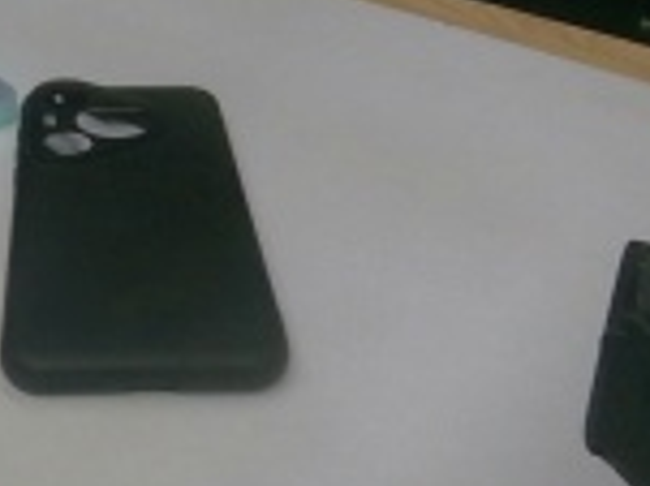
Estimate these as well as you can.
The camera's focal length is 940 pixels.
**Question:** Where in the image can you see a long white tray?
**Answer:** I can't see the long white tray here.

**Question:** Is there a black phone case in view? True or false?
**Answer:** True

